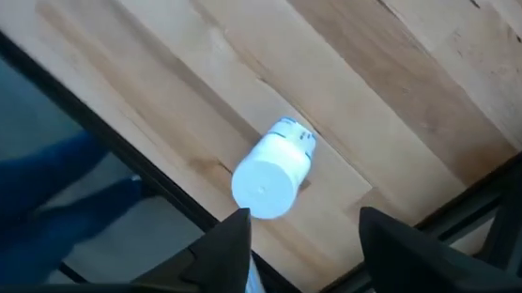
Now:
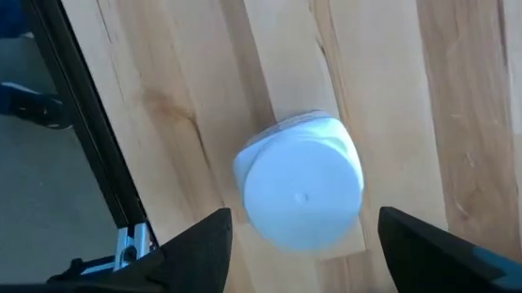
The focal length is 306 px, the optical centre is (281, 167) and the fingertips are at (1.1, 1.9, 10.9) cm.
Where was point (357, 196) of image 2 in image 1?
[289, 183]
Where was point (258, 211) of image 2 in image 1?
[248, 205]
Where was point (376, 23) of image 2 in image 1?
[285, 44]
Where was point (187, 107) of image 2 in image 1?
[213, 158]
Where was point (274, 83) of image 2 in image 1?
[248, 116]
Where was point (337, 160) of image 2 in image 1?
[271, 168]
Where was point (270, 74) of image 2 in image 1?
[244, 113]
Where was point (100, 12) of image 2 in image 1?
[142, 132]
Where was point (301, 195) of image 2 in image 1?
[263, 191]
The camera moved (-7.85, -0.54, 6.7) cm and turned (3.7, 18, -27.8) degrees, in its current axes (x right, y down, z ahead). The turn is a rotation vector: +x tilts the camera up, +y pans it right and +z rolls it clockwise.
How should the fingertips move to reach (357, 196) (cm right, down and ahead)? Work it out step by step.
Match in image 1: (289, 183)
Lens distortion: small
With the camera's turn undone = (289, 183) rotated by (-3.7, -18, 27.8) degrees = (180, 182)
Disparity in x = 180 - 357 = -177 px
Pixels from centre = 180 - 281 = -101 px
Depth = (focal length * move right - pixels from centre * move ahead) / disparity = (306 * (-7.85) - (-101) * 6.7) / (-177) = (-2402.1 - (-676.7)) / (-177) = -1725.4 / (-177) = 9.7 cm
Right of the camera = (x - centre x) * depth / focal length = (357 - 281) * 9.7 / 306 = 2.4 cm
Down from the camera = (y - centre y) * depth / focal length = (196 - 167) * 9.7 / 306 = 0.9 cm
From the fingertips = (right, down, depth) - fingertips = (2.4, 0.9, 9.7) - (1.1, 1.9, 10.9) = (1.3, -1.0, -1.2) cm
Between the fingers? maybe
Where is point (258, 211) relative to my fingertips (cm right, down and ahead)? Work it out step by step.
Match in image 1: (248, 205)
Lens distortion: small
With the camera's turn undone = (248, 205) rotated by (-3.7, -18, 27.8) degrees = (126, 183)
Disparity in x = 126 - 258 = -132 px
Pixels from centre = 126 - 281 = -155 px
Depth = (focal length * move right - pixels from centre * move ahead) / disparity = (306 * (-7.85) - (-155) * 6.7) / (-132) = (-2402.1 - (-1038.5)) / (-132) = -1363.6 / (-132) = 10.3 cm
Right of the camera = (x - centre x) * depth / focal length = (258 - 281) * 10.3 / 306 = -0.8 cm
Down from the camera = (y - centre y) * depth / focal length = (211 - 167) * 10.3 / 306 = 1.5 cm
From the fingertips = (right, down, depth) - fingertips = (-0.8, 1.5, 10.3) - (1.1, 1.9, 10.9) = (-1.9, -0.4, -0.6) cm
Between the fingers? yes
